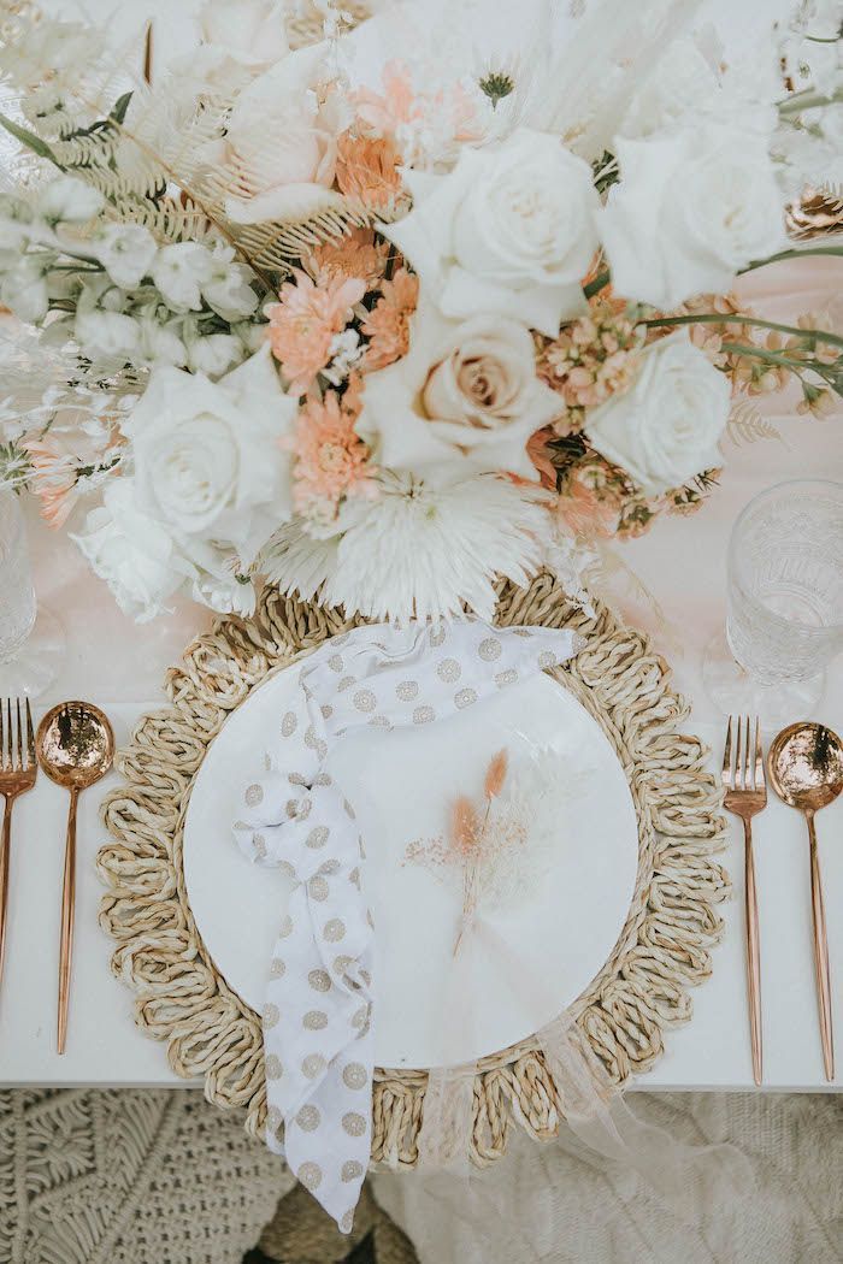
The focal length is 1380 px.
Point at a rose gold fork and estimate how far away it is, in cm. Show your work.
Location: (746, 809)
Opposite edges: (741, 718), (759, 1082)
Size in pixels = √((759 − 741)² + (1082 − 718)²) = 364 px
Real size ≈ 22.2 cm
Depth = focal length × real size ÷ size in pixels = 1380 × 22.2 ÷ 364 = 84.2 cm
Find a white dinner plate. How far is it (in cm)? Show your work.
Location: (426, 895)
Opposite edges: (183, 850), (631, 884)
Size in pixels = √((631 − 183)² + (884 − 850)²) = 449 px
Real size ≈ 26.6 cm
Depth = focal length × real size ÷ size in pixels = 1380 × 26.6 ÷ 449 = 81.8 cm
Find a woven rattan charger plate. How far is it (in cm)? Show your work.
Location: (513, 1070)
Opposite edges: (104, 879), (720, 868)
Size in pixels = √((720 − 104)² + (879 − 868)²) = 616 px
Real size ≈ 36.8 cm
Depth = focal length × real size ÷ size in pixels = 1380 × 36.8 ÷ 616 = 82.4 cm
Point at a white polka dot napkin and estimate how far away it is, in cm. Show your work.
Location: (335, 874)
Opposite edges: (295, 1171), (401, 631)
Size in pixels = √((401 − 295)² + (1171 − 631)²) = 550 px
Real size ≈ 32.4 cm
Depth = focal length × real size ÷ size in pixels = 1380 × 32.4 ÷ 550 = 81.3 cm
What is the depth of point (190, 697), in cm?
85.9
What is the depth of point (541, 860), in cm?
81.8
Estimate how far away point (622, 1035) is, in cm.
80.5
